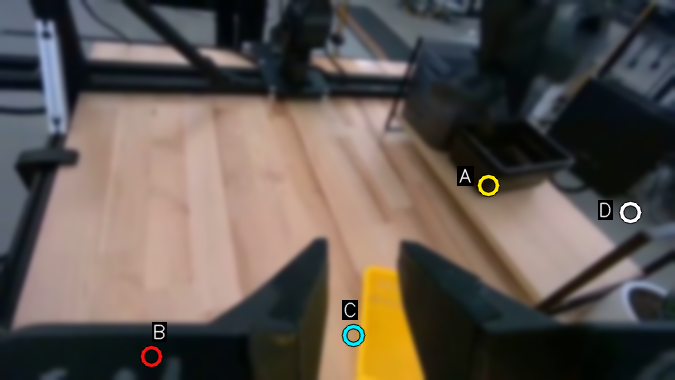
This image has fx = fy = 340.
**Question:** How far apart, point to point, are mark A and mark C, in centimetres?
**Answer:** 28.5 cm

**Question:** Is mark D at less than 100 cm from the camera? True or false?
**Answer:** False

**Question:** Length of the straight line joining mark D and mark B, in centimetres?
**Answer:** 279.6 cm

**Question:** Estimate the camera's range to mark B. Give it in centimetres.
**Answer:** 3.5 cm

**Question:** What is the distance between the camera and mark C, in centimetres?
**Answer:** 36.7 cm

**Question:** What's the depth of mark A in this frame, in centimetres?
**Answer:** 48.8 cm

